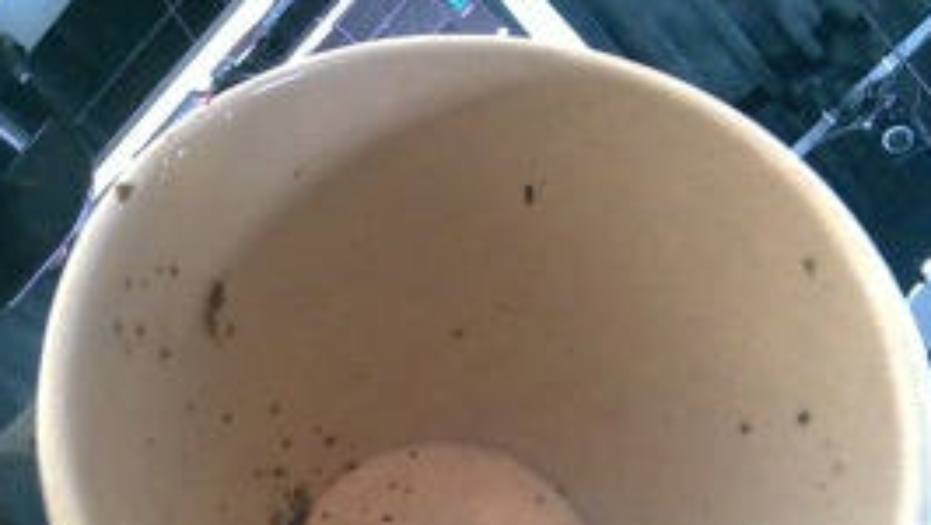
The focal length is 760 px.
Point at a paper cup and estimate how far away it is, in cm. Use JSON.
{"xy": [481, 386], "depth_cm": 15.0}
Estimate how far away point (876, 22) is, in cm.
184.6
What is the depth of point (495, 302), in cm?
12.7
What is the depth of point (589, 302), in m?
0.112
